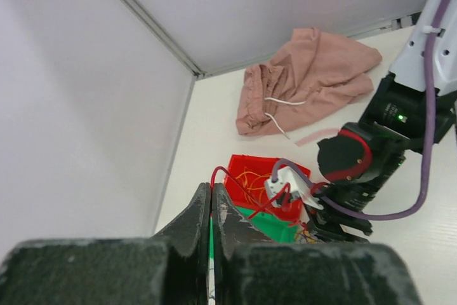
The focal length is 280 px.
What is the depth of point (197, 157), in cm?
83.8
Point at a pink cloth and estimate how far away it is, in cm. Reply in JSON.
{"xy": [315, 70], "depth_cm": 70.5}
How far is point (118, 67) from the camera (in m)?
0.78
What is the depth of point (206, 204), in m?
0.11
